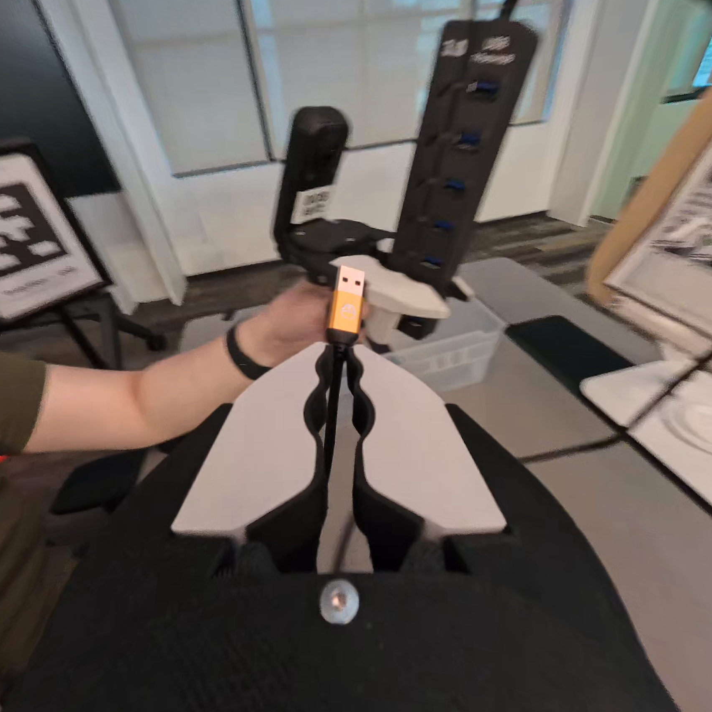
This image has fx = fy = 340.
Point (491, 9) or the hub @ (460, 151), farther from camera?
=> Point (491, 9) is the farther one.
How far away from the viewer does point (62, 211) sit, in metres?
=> Approximately 0.71 metres.
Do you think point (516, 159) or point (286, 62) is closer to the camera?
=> The closer one is point (286, 62).
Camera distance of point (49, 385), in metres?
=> That's 0.35 metres.
